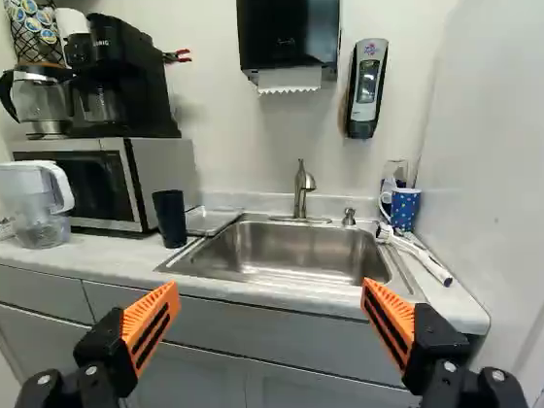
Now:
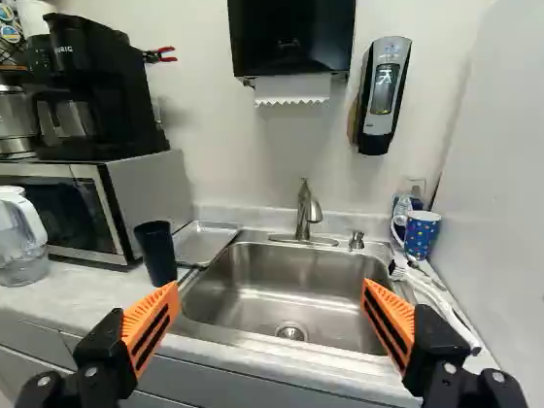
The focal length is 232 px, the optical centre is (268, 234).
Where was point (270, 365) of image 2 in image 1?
[270, 293]
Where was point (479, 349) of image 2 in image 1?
[450, 280]
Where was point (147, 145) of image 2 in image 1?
[163, 131]
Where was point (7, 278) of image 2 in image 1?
[31, 242]
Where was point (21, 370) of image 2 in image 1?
[35, 334]
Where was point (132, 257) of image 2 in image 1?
[147, 227]
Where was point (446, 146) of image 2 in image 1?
[424, 132]
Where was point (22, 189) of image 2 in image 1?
[54, 162]
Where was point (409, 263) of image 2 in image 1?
[395, 232]
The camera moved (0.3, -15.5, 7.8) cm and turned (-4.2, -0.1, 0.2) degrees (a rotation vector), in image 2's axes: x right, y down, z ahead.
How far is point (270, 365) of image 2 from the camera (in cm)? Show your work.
Match in image 1: (270, 293)
Lens distortion: small
Without the rotation = (270, 293) rotated by (4.2, 0.1, -0.2) degrees = (271, 275)
Disparity in y = 275 − 365 = -90 px
Pixels from centre = 275 − 234 = 41 px
Depth = (focal length × move down − pixels from centre × move ahead) / disparity = (232 × (-15.5) − 41 × 7.8) / (-90) = (-3596 − 319.8) / (-90) = -3915.8 / (-90) = 43.5 cm
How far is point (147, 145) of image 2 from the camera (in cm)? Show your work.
Match in image 1: (163, 131)
Lens distortion: small
Without the rotation = (163, 131) rotated by (4.2, 0.1, -0.2) degrees = (159, 110)
Disparity in y = 110 − 145 = -35 px
Pixels from centre = 110 − 234 = -124 px
Depth = (focal length × move down − pixels from centre × move ahead) / disparity = (232 × (-15.5) − (-124) × 7.8) / (-35) = (-3596 − (-967.2)) / (-35) = -2628.8 / (-35) = 75.1 cm
